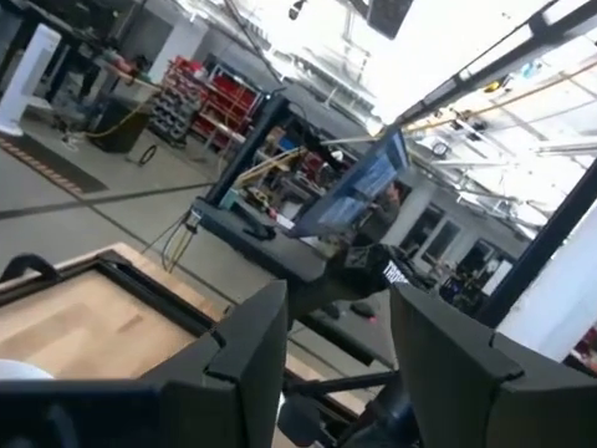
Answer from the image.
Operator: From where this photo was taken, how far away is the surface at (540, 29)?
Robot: 6.3 ft.
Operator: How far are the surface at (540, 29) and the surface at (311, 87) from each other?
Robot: 11.0 ft.
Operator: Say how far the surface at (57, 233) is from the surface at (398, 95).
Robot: 12.9 ft.
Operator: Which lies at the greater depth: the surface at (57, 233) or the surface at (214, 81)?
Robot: The surface at (214, 81).
